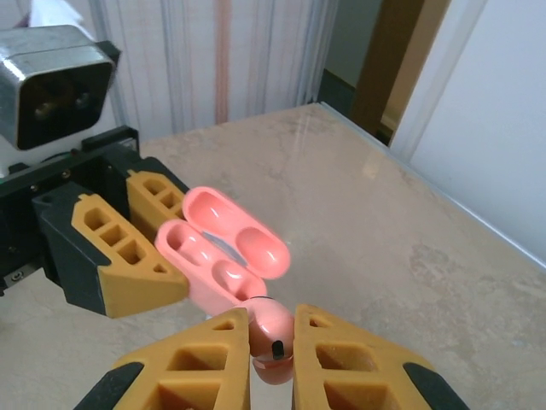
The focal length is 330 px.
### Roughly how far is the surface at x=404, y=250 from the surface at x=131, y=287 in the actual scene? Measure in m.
0.465

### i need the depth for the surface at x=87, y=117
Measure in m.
0.153

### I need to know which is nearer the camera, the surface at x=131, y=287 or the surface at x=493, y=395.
surface at x=131, y=287

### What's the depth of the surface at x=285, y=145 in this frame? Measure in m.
0.699

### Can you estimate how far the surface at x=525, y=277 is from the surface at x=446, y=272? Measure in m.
0.129

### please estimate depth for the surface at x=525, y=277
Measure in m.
0.512

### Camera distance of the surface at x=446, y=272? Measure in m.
0.502

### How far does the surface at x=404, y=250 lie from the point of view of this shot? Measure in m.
0.524

